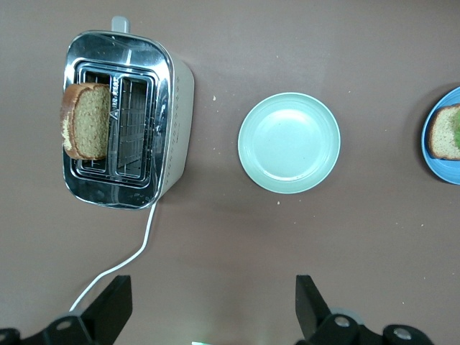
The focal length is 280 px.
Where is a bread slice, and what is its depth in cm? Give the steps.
Pixel: (85, 109)
Endpoints: (82, 159), (86, 82)
Span in pixels = sqrt((86 - 82)^2 + (159 - 82)^2) = 77 px
True span: about 10.2 cm
Distance from the camera = focal length * true span / span in pixels = 280 * 10.2 / 77 = 37.1 cm
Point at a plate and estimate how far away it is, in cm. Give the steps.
Pixel: (290, 133)
Endpoints: (238, 143), (340, 143)
Span in pixels = 340 - 238 = 102 px
True span: about 19.9 cm
Distance from the camera = focal length * true span / span in pixels = 280 * 19.9 / 102 = 54.6 cm
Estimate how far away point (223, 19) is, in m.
0.521
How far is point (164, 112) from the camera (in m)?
0.385
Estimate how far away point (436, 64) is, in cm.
52.3
